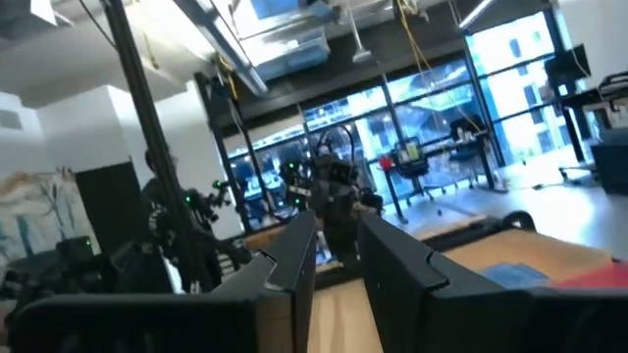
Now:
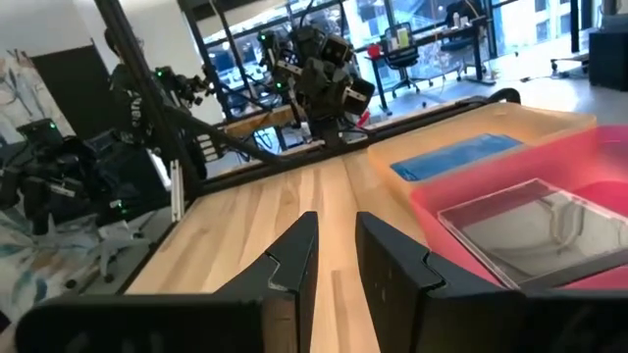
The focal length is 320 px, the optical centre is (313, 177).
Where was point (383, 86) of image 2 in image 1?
[396, 194]
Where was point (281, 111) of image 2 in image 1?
[298, 222]
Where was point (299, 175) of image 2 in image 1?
[318, 299]
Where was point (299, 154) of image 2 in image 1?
[318, 276]
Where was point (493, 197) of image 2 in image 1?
hidden
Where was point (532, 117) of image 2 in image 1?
[548, 247]
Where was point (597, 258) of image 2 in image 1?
out of view
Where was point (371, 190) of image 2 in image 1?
hidden
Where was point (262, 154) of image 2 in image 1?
hidden
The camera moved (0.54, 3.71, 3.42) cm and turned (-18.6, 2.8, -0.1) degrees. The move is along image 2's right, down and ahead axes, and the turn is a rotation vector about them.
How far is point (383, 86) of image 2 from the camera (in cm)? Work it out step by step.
Same point in image 1: (396, 194)
Lens distortion: small
With the camera's turn undone = (396, 194) rotated by (18.6, -2.8, 0.1) degrees = (382, 88)
Disparity in y = 88 - 86 = 2 px, too small to triangulate
Depth by eye: about 442.6 cm
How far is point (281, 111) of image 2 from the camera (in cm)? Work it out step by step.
Same point in image 1: (298, 222)
Lens distortion: small
With the camera's turn undone = (298, 222) rotated by (18.6, -2.8, 0.1) degrees = (282, 117)
Disparity in y = 117 - 111 = 6 px, too small to triangulate
Depth by eye: about 178.0 cm
